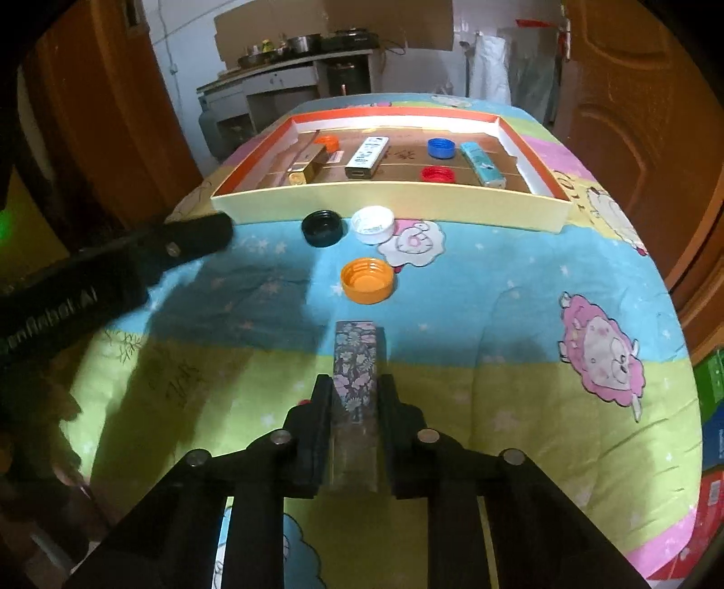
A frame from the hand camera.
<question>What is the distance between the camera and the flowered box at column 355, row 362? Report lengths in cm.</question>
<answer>12.3 cm.</answer>
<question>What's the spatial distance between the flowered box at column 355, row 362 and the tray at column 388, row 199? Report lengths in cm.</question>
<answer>My estimate is 12.5 cm.</answer>
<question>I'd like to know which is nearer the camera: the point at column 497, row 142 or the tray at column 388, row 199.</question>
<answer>The tray at column 388, row 199, it seems.</answer>
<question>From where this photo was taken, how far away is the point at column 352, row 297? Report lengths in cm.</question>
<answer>Somewhere near 16.0 cm.</answer>
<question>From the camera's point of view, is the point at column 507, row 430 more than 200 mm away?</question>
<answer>No</answer>
